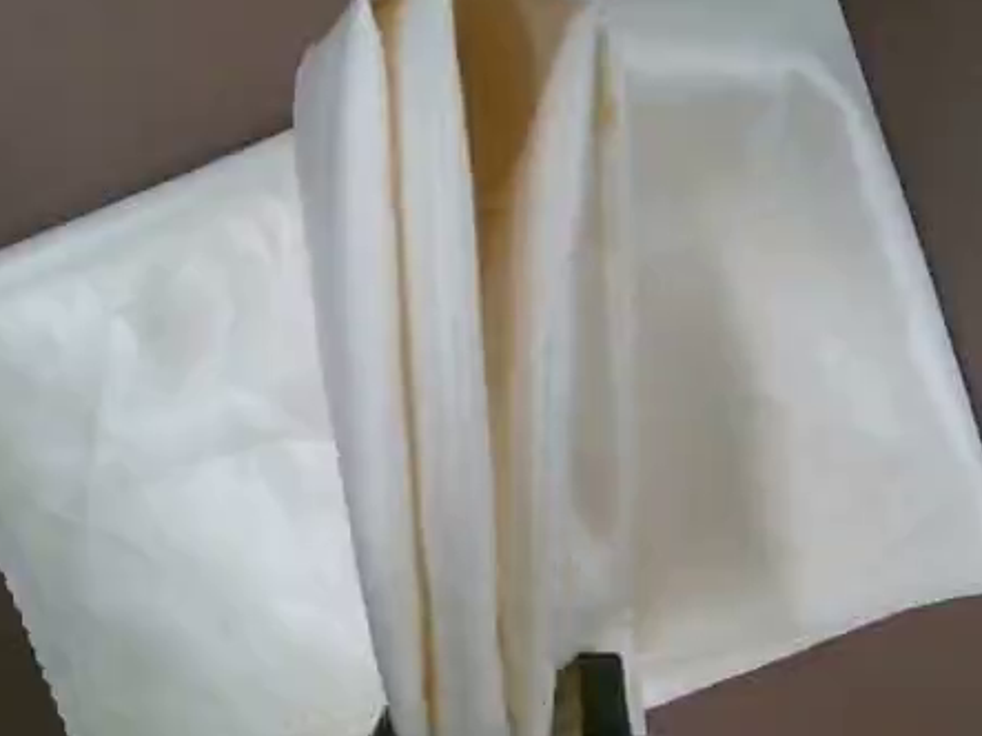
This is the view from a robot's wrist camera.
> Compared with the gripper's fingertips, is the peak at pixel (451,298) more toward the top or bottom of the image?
top
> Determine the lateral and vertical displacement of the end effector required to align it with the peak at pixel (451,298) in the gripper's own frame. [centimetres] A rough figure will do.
left 1cm / up 7cm
